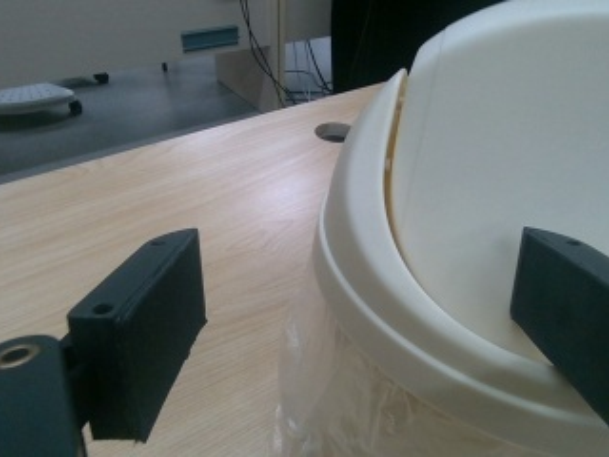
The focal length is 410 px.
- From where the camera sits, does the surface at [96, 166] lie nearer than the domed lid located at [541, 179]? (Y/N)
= N
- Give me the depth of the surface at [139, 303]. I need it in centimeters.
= 7.1
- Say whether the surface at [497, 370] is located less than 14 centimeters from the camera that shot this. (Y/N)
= Y
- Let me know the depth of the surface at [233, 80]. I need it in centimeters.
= 198.8
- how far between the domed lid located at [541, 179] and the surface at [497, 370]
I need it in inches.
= 2.1
